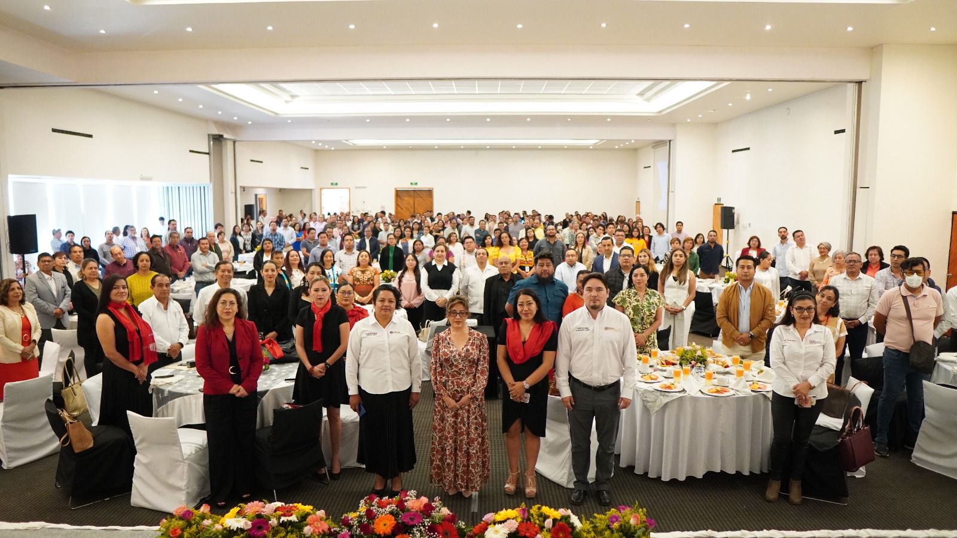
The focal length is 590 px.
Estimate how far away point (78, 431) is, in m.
4.090
